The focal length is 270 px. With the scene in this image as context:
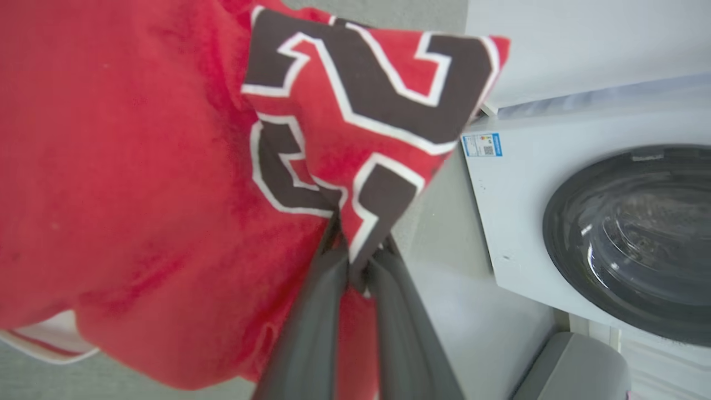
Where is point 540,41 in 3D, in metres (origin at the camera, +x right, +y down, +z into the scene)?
(0.390, -0.323, 0.549)

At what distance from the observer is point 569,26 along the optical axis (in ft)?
1.627

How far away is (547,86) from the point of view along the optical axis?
2.145 ft

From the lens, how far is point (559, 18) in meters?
0.487

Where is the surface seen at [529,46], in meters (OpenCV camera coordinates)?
(0.380, -0.323, 0.568)

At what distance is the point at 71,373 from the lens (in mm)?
123

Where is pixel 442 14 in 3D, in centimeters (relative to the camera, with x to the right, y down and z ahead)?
(8.6, -17.5, 25.6)

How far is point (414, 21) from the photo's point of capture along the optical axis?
0.229m

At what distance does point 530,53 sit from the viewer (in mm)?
583

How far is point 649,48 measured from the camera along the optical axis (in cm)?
47.4

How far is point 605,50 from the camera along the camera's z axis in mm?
515

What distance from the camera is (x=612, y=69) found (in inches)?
21.49
